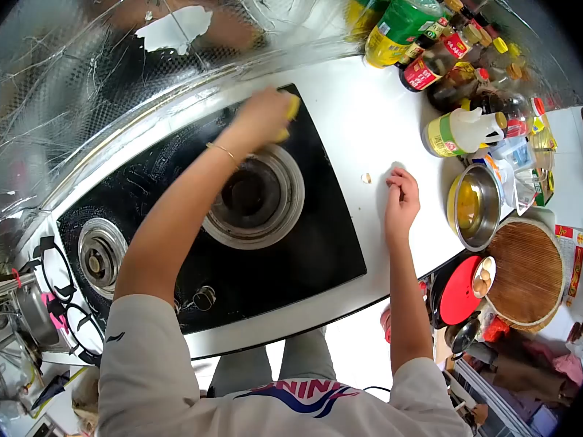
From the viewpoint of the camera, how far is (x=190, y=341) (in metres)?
0.418

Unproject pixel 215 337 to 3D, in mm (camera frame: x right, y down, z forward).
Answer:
(-166, 264, 429)

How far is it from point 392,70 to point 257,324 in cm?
65.5

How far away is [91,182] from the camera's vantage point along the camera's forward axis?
0.402 m

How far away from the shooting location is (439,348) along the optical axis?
132.4 centimetres

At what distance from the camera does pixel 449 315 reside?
2.203 feet

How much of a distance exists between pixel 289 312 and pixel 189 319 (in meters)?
0.222

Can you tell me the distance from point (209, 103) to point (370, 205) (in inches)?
15.19

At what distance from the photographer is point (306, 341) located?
26.48 inches

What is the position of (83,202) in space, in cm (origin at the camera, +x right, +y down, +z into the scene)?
(-52.3, -4.8, 38.1)

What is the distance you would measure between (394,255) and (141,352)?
0.413 meters

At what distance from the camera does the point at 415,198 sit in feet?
1.246

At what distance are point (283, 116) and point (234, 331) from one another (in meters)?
0.435

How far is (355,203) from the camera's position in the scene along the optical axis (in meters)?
0.427

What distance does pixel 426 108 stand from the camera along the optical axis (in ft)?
1.386

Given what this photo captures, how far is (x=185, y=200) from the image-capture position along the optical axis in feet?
0.740

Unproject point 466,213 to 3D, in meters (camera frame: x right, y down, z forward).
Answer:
(0.443, -0.016, 0.439)
